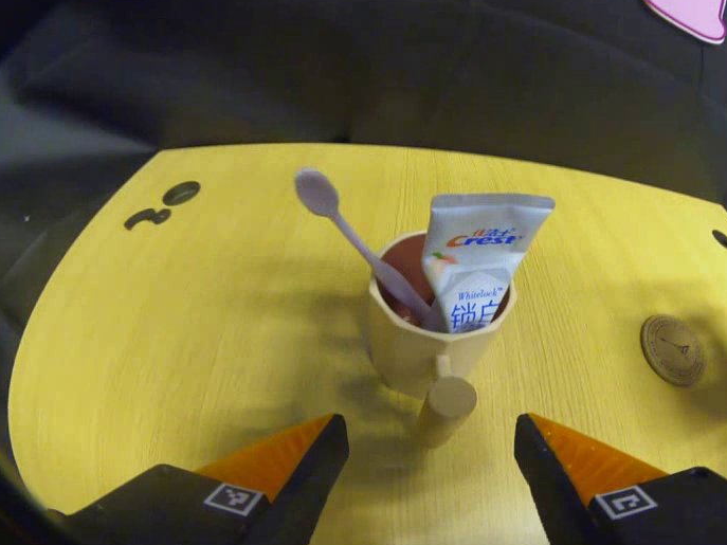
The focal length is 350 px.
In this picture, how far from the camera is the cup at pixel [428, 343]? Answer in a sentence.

The camera is 15.4 centimetres from the cup at pixel [428, 343].

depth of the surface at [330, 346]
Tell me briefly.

Depth: 25.3 centimetres.

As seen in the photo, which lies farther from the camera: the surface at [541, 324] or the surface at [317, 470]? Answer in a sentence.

The surface at [541, 324] sits farther back.

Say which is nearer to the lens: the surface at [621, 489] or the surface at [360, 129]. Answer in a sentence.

It's the surface at [621, 489].

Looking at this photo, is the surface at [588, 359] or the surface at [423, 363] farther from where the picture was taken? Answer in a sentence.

The farther one is the surface at [588, 359].

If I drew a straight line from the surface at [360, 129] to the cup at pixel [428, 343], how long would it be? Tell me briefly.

approx 35.0 centimetres

